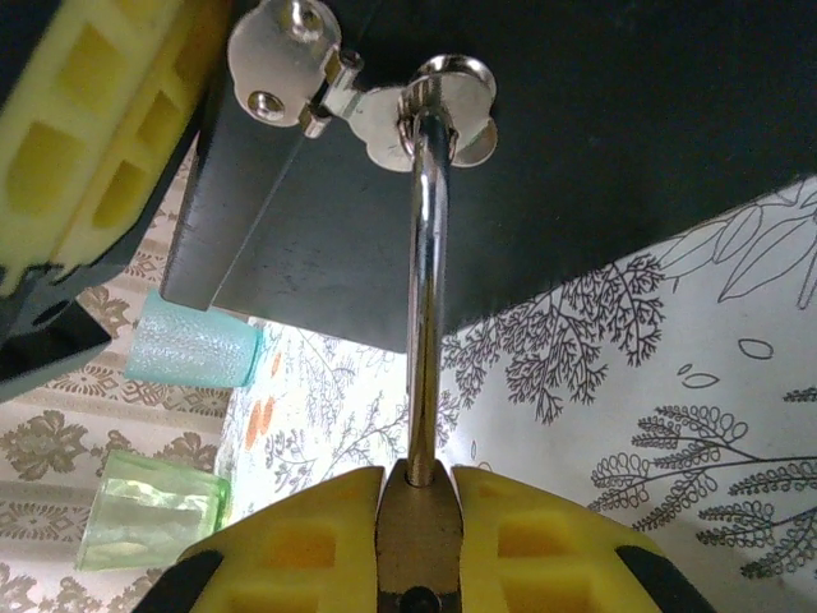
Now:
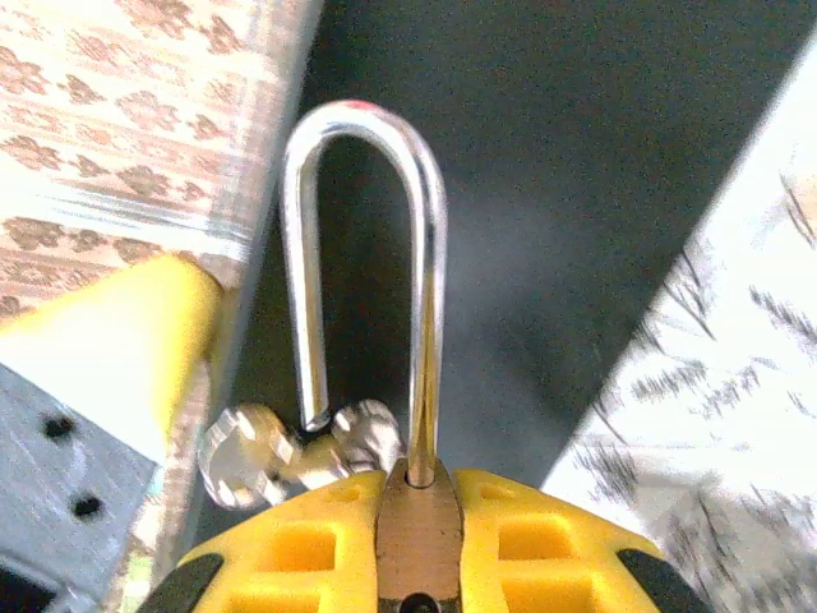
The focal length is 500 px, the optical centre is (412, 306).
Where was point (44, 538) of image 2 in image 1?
out of view
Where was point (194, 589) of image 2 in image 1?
on the gripper
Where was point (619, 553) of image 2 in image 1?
on the gripper
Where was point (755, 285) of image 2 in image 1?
out of view
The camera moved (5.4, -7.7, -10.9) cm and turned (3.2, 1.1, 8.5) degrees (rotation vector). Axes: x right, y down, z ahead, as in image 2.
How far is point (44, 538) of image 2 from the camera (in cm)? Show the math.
In image 1: out of view, so can't triangulate
Estimated depth ≈ 9.5 cm
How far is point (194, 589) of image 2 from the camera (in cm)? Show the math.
In image 1: it moves with the camera, so can't triangulate
Estimated depth ≈ 5.7 cm
